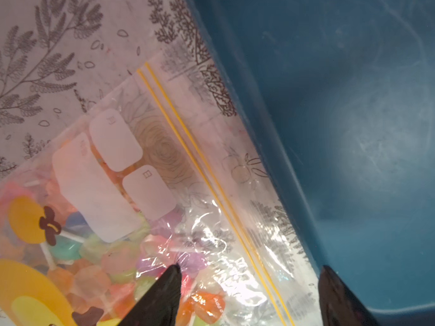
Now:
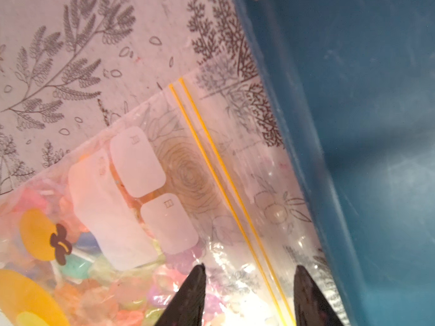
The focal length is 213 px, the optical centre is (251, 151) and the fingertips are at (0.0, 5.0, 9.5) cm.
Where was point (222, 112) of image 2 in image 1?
[186, 91]
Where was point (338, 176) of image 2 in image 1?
[283, 134]
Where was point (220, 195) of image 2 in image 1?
[192, 164]
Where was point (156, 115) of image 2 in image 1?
[130, 99]
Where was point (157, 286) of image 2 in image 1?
[144, 253]
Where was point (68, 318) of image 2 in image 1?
[64, 294]
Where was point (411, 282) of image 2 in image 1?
[349, 213]
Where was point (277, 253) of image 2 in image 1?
[246, 209]
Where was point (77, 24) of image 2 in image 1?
[49, 22]
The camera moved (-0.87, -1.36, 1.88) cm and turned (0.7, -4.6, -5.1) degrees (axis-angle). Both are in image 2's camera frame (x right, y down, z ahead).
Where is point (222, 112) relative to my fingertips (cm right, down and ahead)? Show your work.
In image 1: (186, 91)
Lens distortion: small, but non-square pixels can throw off triangulation
Depth by eye ≈ 8.6 cm
Right of the camera = (x - centre x) * depth / focal length = (222 - 251) * 8.6 / 213 = -1.2 cm
Down from the camera = (y - centre y) * depth / focal length = (112 - 151) * 8.6 / 213 = -1.6 cm
Offset = (right, down, depth) - fingertips = (-1.2, -1.6, 8.6) - (0.0, 5.0, 9.5) = (-1.2, -6.6, -0.9) cm
Would the fingertips close on that exact spot? no
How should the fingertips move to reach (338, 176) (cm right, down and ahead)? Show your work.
In image 1: (283, 134)
Lens distortion: small, but non-square pixels can throw off triangulation
Depth by eye ≈ 8.0 cm
Right of the camera = (x - centre x) * depth / focal length = (338 - 251) * 8.0 / 213 = 3.3 cm
Down from the camera = (y - centre y) * depth / focal length = (176 - 151) * 8.0 / 213 = 0.9 cm
Offset = (right, down, depth) - fingertips = (3.3, 0.9, 8.0) - (0.0, 5.0, 9.5) = (3.3, -4.1, -1.5) cm
Would the fingertips close on that exact spot? no
